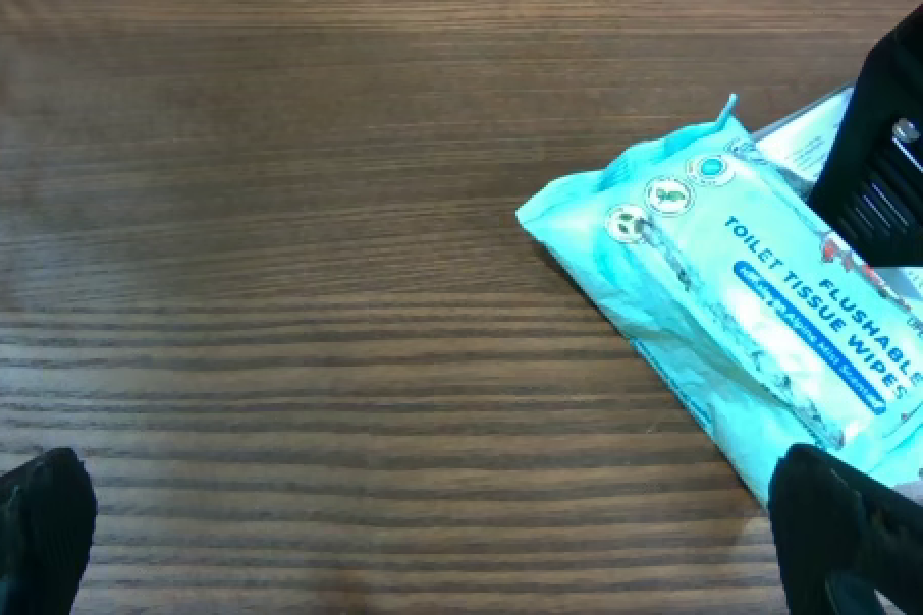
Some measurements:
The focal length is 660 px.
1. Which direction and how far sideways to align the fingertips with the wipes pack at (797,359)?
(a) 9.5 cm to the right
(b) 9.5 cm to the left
a
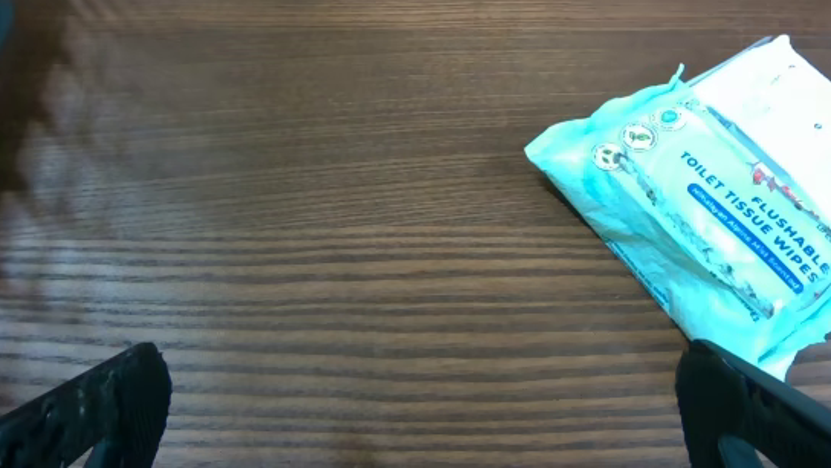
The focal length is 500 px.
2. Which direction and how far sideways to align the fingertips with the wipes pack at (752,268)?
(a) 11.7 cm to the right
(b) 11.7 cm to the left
a
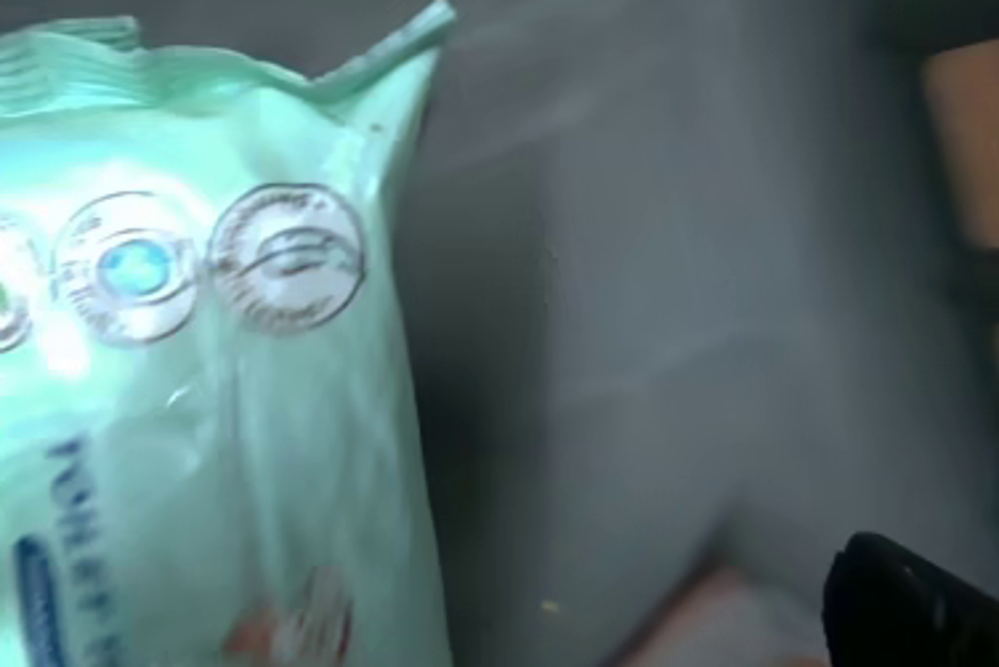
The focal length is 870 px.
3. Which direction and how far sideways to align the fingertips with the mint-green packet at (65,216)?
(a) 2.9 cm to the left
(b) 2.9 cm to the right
a
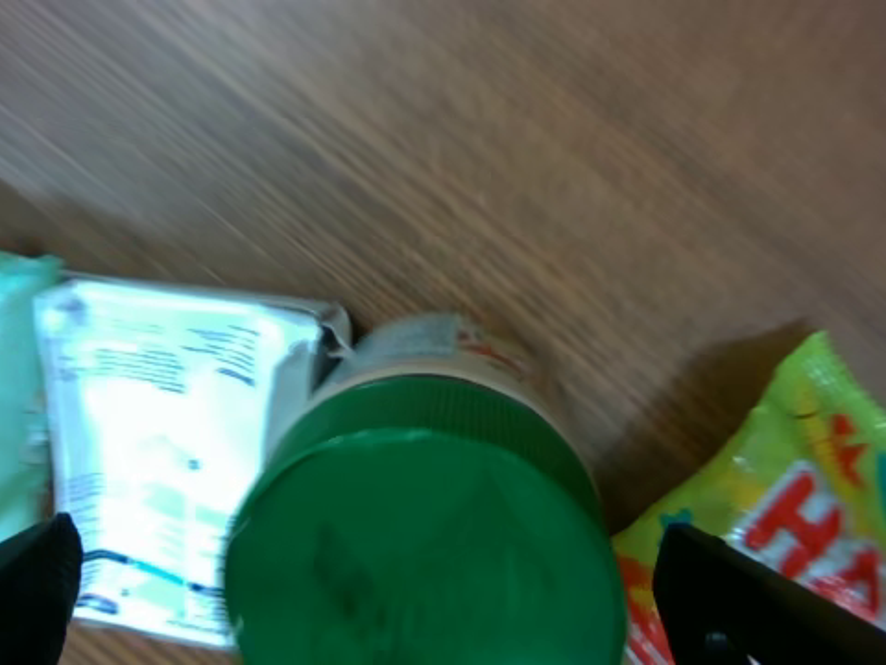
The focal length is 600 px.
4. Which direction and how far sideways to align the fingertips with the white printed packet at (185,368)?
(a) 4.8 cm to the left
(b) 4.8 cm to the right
a
